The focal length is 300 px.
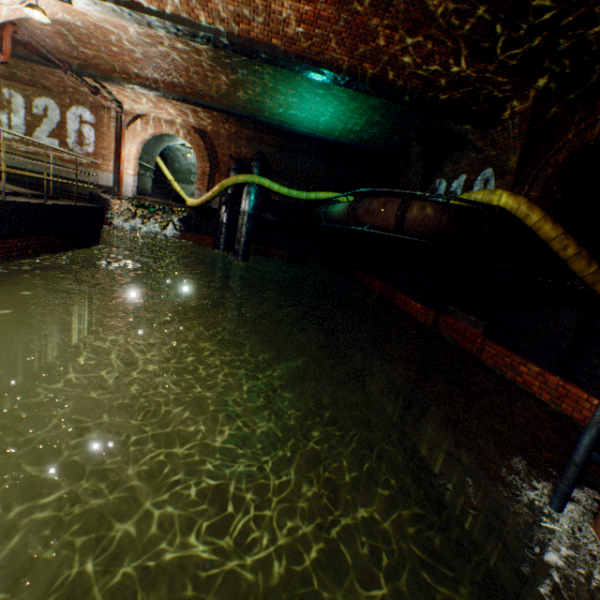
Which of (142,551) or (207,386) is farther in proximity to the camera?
(207,386)

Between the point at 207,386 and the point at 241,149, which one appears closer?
the point at 207,386

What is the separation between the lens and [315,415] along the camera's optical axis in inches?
381

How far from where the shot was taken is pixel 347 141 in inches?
482

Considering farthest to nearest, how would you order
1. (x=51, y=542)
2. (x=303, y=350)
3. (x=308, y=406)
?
(x=303, y=350) → (x=308, y=406) → (x=51, y=542)

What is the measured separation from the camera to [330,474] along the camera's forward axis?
293 inches

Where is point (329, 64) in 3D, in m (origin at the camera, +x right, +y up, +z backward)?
(0.70, 5.56, -7.07)

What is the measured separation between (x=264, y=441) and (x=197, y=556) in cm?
335

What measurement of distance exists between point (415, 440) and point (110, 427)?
7.89 meters

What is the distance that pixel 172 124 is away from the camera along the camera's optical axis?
15.3 metres

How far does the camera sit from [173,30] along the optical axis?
22.1 ft

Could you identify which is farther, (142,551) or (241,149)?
(241,149)

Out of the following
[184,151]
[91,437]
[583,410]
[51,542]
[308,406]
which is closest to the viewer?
[583,410]

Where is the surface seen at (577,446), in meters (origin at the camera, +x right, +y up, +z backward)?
(2.23, -1.18, -2.41)

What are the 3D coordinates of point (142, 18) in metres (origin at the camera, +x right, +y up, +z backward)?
(-3.43, 6.11, -6.51)

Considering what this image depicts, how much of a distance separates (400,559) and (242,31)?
1120cm

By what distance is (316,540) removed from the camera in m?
5.94

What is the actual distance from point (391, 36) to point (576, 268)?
6.21 m

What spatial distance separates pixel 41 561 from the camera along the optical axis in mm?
4754

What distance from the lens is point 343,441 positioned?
861 centimetres

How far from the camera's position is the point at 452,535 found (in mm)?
5828

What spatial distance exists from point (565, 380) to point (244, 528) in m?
6.33

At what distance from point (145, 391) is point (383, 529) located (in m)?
7.51
